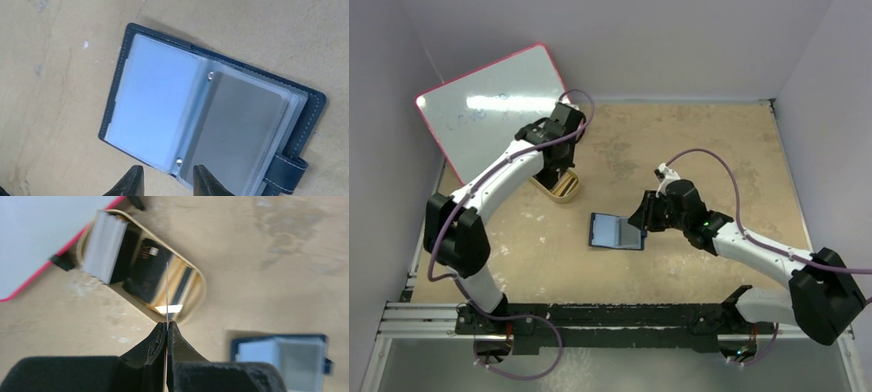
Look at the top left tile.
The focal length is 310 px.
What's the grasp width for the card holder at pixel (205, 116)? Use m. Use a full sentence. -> Edge to edge, the card holder at pixel (205, 116) spans 0.099 m.
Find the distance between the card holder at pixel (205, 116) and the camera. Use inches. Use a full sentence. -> The estimated depth of the card holder at pixel (205, 116) from the camera is 8.7 in.
